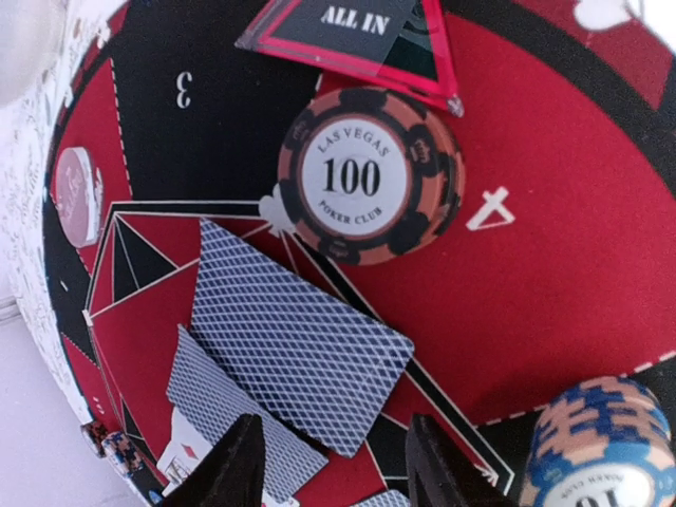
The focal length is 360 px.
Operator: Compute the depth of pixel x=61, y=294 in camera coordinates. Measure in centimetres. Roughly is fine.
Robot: 24 centimetres
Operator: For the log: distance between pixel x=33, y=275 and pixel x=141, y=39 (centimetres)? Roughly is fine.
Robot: 32 centimetres
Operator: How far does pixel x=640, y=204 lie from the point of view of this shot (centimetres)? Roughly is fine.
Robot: 6 centimetres
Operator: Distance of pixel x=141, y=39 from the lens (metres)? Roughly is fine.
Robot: 0.13 metres
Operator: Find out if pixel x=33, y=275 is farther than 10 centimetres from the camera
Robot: yep
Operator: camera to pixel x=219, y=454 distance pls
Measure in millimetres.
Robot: 69 millimetres
